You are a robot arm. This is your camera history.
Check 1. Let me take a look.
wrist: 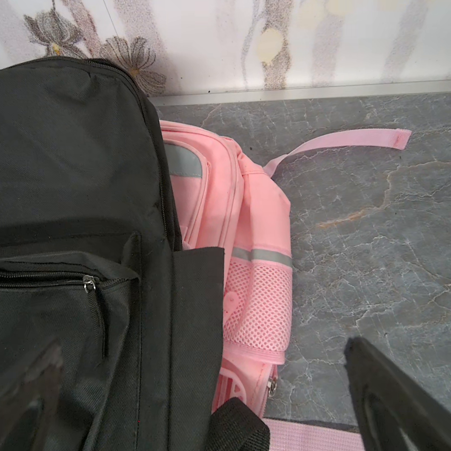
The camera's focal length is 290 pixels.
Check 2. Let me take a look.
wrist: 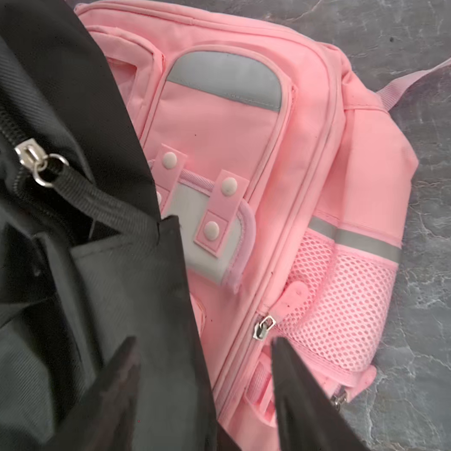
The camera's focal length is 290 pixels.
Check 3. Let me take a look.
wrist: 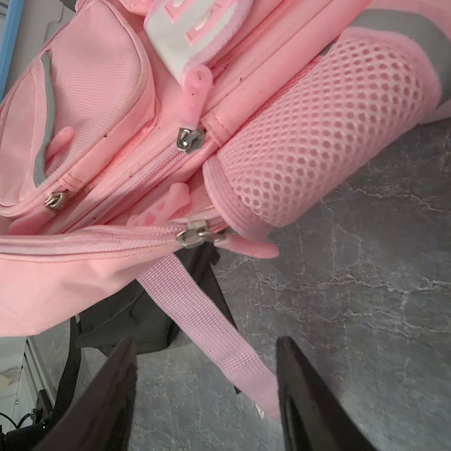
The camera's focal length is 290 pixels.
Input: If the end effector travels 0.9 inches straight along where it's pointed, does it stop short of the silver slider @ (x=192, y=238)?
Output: Yes
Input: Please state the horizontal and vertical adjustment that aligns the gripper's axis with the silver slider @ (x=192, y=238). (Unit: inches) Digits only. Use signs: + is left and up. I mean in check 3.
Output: [0.2, 0.7]
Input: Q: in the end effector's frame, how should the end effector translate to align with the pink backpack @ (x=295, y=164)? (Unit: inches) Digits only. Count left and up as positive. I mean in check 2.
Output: [-2.4, 0.7]
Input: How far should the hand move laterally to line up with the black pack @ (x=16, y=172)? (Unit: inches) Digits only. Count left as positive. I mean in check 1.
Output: 7.2
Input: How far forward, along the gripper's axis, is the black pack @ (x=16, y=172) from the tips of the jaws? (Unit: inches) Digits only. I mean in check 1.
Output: 7.6
